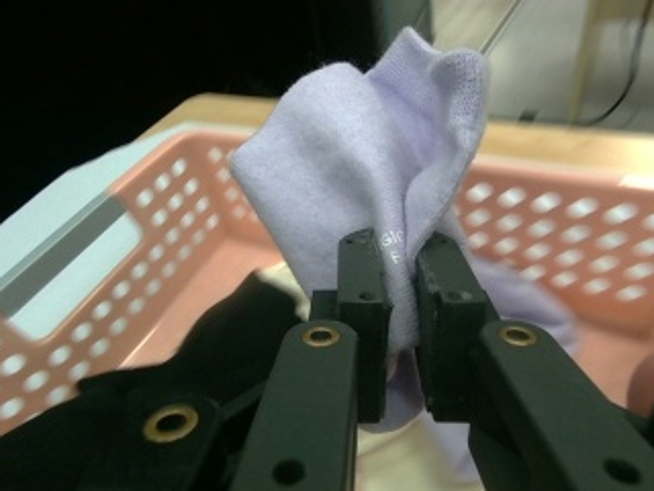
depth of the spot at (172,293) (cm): 29
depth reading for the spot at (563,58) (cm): 163
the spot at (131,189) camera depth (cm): 26
